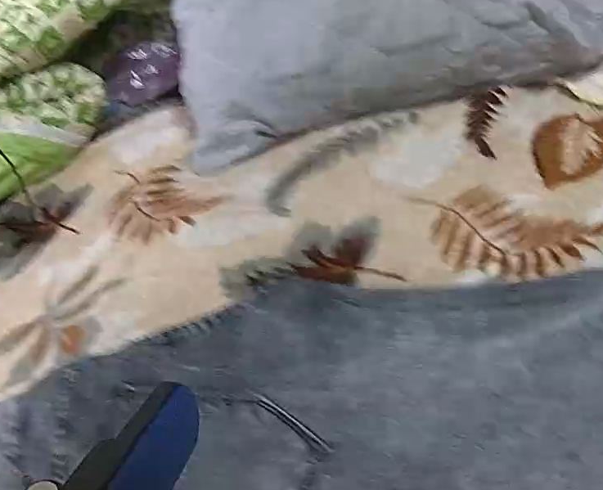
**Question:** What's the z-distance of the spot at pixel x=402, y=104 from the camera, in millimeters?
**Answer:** Roughly 591 mm.

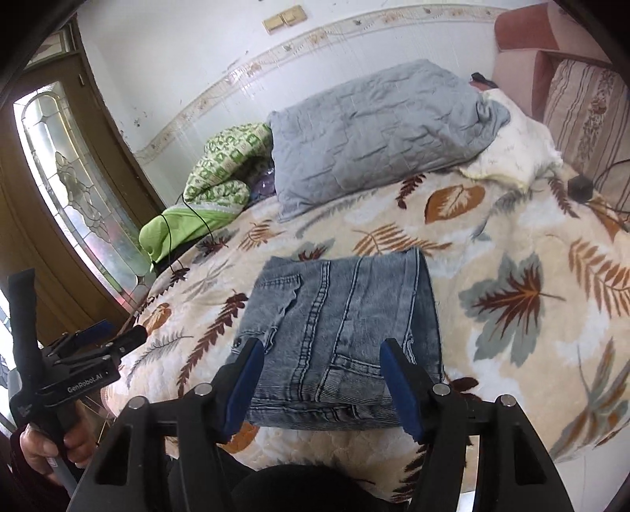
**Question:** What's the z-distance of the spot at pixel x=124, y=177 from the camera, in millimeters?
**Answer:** Roughly 901 mm.

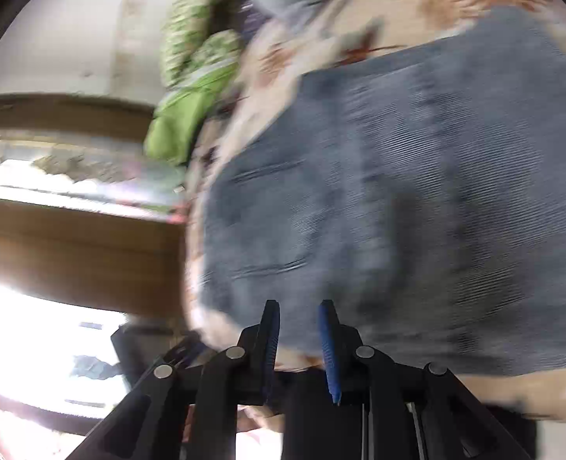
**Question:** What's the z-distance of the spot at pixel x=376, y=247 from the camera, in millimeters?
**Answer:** Roughly 130 mm.

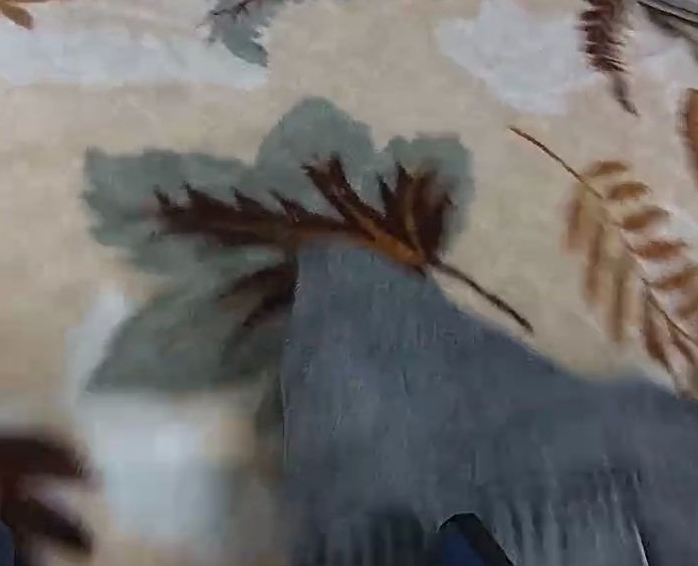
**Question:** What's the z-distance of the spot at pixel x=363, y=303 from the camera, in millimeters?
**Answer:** Roughly 143 mm.

